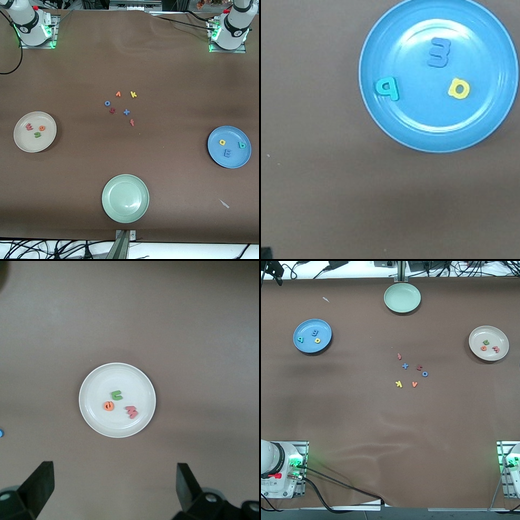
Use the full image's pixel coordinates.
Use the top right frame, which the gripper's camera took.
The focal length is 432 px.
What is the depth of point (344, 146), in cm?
57.1
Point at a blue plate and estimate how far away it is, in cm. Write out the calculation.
Location: (426, 122)
Edge pixels: (358, 73), (519, 73)
Apparent size = 519 - 358 = 161 px
Actual size ≈ 20.0 cm
Depth = focal length · actual size / apparent size = 432 · 20.0 / 161 = 53.7 cm
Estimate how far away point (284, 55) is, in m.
0.560
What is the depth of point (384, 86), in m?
0.549
